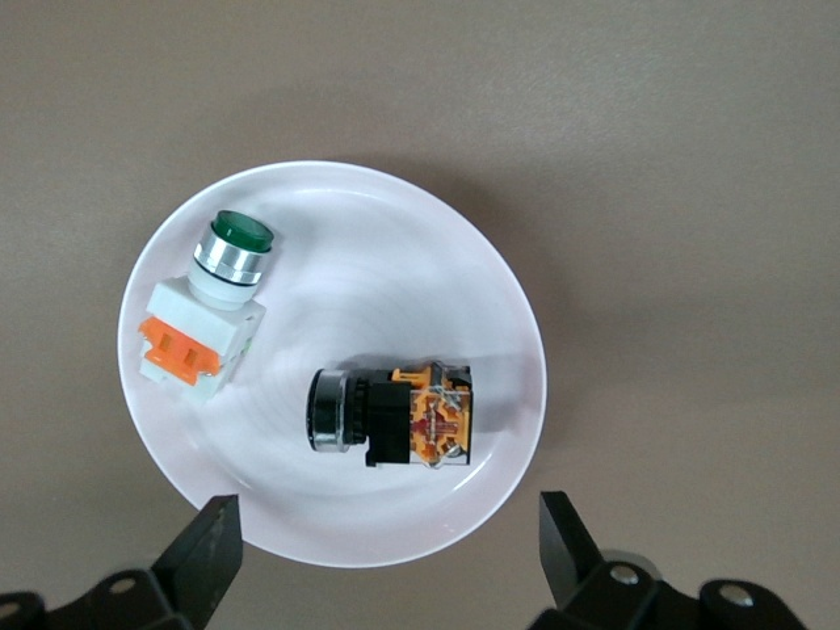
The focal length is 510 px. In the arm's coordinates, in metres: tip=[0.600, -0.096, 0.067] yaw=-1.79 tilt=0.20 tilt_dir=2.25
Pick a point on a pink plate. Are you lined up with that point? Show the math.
Pink plate: pixel (498, 282)
Spot straight below the gripper: (408, 435)
Error right in the picture ≈ 0.035 m
Error up in the picture ≈ 0.059 m
Picture right, in the arm's axes = (cos(yaw), sin(yaw)) = (cos(-1.79), sin(-1.79)) = (-0.217, -0.976)
Picture up, in the arm's axes = (-sin(yaw), cos(yaw)) = (0.976, -0.217)
Move = error right × picture right + error up × picture up = 0.035 × (-0.217, -0.976) + 0.059 × (0.976, -0.217) = (0.050, -0.047) m
Goal = tip + move = (0.600, -0.096) + (0.050, -0.047) = (0.650, -0.143) m
Length of the move = √(0.050² + (-0.047)²) = 0.069 m
Lined up (within 0.02 m)? 0.069 ≥ 0.02, so no
